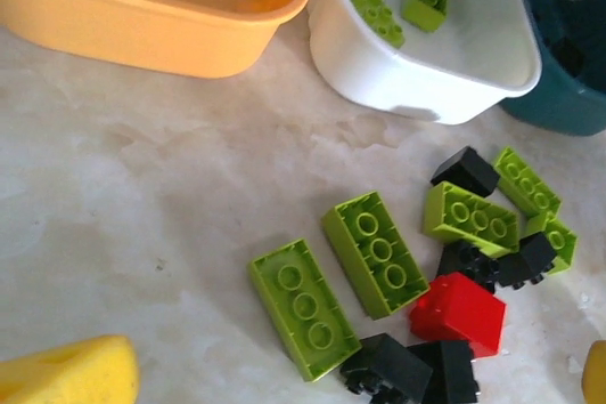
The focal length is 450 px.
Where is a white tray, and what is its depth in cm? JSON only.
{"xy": [451, 73], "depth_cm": 26.2}
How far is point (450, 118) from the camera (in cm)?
32.0
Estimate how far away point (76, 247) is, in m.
0.194
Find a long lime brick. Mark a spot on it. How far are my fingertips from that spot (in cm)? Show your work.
Where the fingertips would meet: at (360, 361), depth ≈ 9.4 cm
Long lime brick: at (310, 320), depth ≈ 22.2 cm
Ahead = object depth - fingertip depth = 22.2 - 9.4 = 12.8 cm
Right of the fingertips ≈ -2.4 cm
Down from the fingertips ≈ 2.6 cm
Total distance = sqrt(ahead^2 + right^2 + down^2) = sqrt(12.8^2 + (-2.4)^2 + 2.6^2) = 13.3 cm
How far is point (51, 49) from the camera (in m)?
0.222
